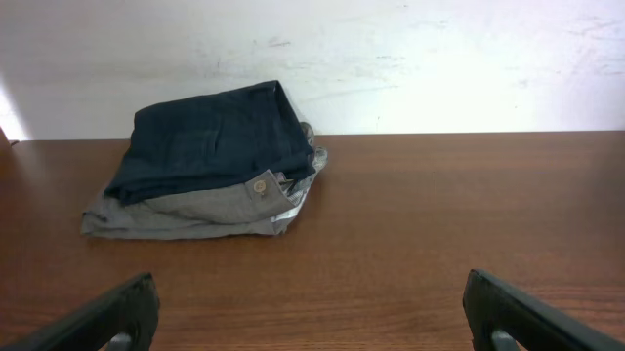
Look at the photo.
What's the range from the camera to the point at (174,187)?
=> 36.8 centimeters from the camera.
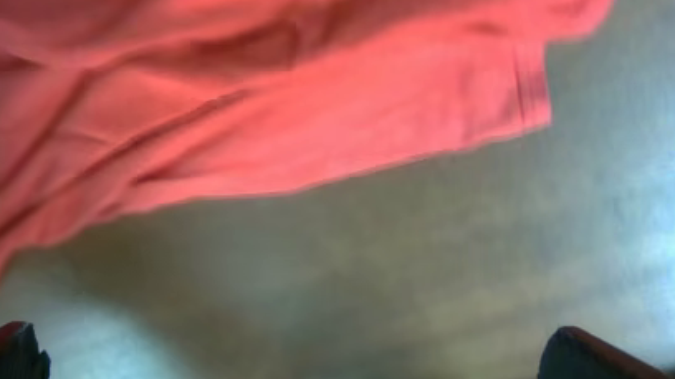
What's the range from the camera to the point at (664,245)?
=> 33.6 centimeters from the camera.
